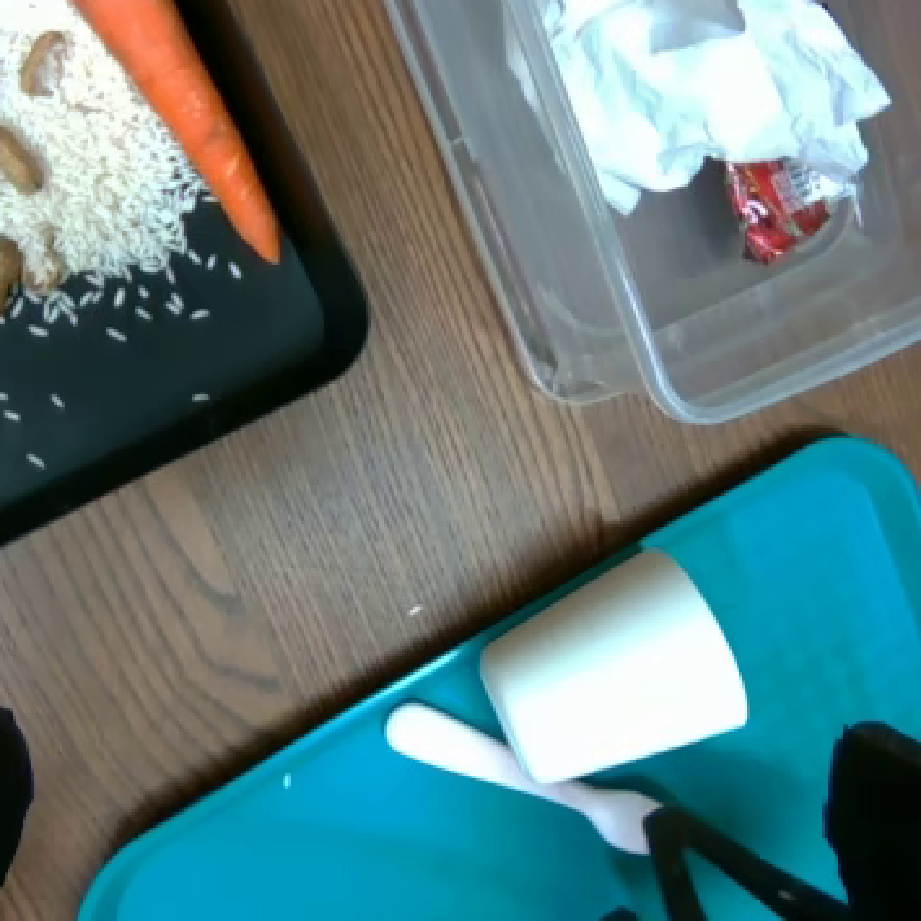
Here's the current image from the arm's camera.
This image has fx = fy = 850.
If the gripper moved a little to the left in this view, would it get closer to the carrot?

Yes

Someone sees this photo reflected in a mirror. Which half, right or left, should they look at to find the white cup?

Left

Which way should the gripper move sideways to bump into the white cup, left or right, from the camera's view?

Right

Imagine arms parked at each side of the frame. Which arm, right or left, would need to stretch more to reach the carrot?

Right

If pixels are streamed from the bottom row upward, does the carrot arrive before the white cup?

No

